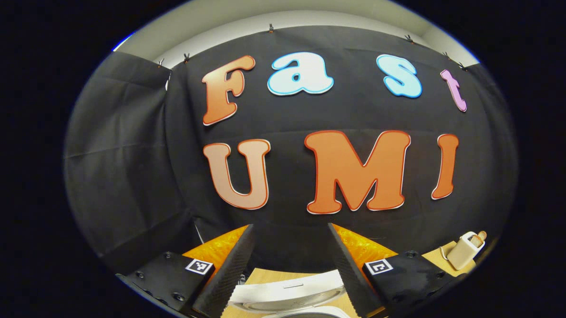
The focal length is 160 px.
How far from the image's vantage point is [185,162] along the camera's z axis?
66.3 cm

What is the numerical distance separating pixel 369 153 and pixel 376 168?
0.06 metres

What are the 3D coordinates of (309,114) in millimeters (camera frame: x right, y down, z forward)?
(84, -165, 470)

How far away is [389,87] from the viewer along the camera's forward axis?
379 millimetres

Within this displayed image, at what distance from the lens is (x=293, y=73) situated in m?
0.47

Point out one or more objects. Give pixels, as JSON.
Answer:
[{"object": "white rice cooker", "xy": [289, 293]}]

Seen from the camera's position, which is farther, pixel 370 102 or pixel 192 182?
pixel 192 182

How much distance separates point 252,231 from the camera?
0.453 ft

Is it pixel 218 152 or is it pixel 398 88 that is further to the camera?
pixel 218 152

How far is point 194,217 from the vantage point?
68.0cm

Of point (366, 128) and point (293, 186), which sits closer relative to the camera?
point (366, 128)

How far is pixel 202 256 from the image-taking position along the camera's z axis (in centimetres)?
7.6

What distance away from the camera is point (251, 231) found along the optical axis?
0.437ft

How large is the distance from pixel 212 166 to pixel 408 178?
0.77 m

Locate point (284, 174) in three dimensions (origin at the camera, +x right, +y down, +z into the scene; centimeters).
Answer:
(0.5, 5.9, 50.9)

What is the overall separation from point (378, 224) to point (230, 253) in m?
0.55

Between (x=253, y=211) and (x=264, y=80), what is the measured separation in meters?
0.58

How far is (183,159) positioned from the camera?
66.1 cm
